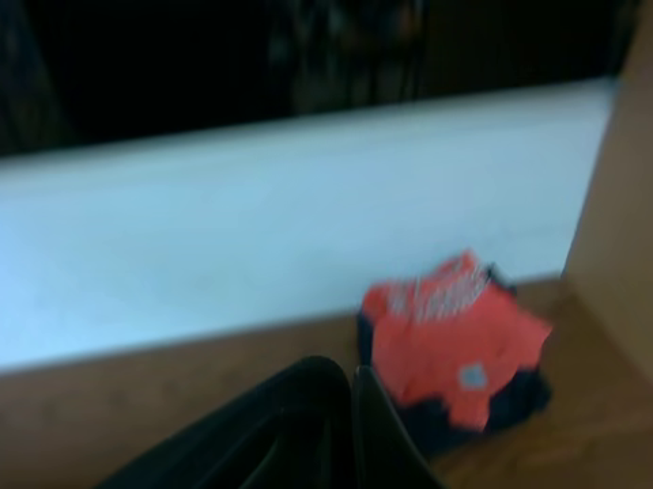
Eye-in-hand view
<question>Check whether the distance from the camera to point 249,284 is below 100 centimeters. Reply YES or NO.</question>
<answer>YES.</answer>
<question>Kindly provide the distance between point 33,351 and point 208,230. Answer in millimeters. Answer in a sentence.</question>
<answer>The actual distance between point 33,351 and point 208,230 is close to 424 millimeters.</answer>
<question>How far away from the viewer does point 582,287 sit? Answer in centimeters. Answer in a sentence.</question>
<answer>The range from the camera to point 582,287 is 83.5 centimeters.</answer>
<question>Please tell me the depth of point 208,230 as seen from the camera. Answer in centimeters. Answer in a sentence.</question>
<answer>The depth of point 208,230 is 71.3 centimeters.</answer>
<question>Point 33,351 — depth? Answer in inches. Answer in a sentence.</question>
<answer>The range from the camera to point 33,351 is 32.2 inches.</answer>
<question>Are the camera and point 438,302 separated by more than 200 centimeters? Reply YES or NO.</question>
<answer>NO.</answer>
